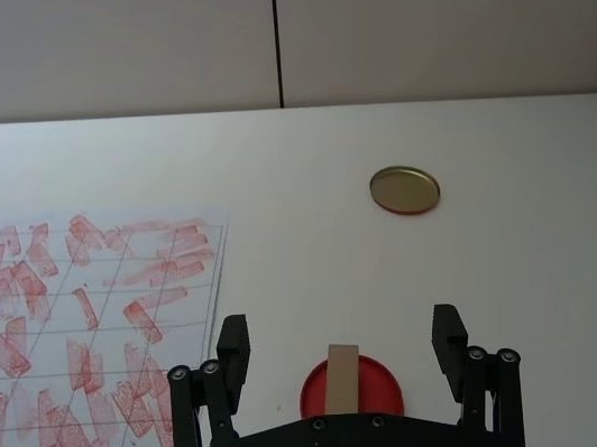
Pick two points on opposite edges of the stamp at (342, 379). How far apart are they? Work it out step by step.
Actual size ≈ 1.8 cm
Edge pixels: (326, 379), (359, 379)
Apparent size = 359 − 326 = 33 px
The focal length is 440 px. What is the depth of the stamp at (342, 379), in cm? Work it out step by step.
Depth = focal length × actual size ÷ apparent size = 440 × 1.8 ÷ 33 = 24.0 cm
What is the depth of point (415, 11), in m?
0.47
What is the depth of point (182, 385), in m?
0.14
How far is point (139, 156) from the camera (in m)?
0.46
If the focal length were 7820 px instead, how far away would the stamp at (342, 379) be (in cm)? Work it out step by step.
Depth = focal length × actual size ÷ apparent size = 7820 × 1.8 ÷ 33 = 426.5 cm
